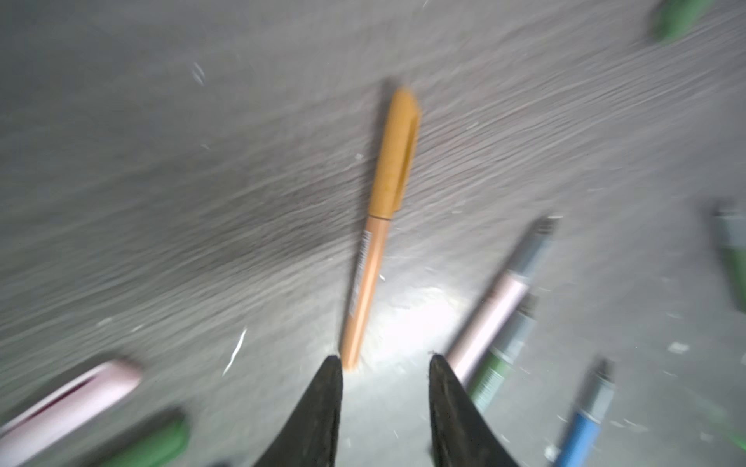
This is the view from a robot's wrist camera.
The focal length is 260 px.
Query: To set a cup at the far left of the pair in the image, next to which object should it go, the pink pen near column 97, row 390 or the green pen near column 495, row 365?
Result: the pink pen
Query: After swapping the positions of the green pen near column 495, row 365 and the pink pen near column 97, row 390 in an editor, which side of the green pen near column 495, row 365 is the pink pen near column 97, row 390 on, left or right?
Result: right
